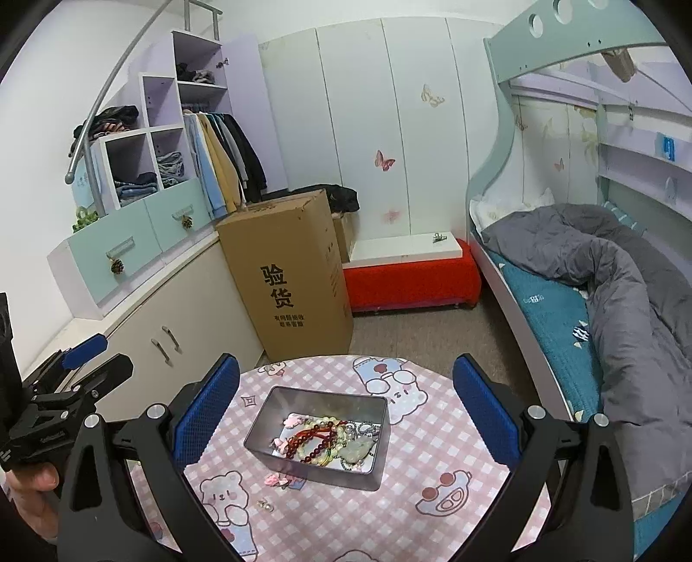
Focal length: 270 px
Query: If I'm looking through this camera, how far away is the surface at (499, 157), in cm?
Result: 128.7
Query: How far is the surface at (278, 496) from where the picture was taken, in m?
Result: 0.228
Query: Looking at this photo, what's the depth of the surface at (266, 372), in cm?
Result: 41.9
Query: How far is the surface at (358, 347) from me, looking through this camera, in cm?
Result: 143.0
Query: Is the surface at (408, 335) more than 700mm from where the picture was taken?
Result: Yes.
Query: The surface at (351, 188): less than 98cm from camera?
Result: No.
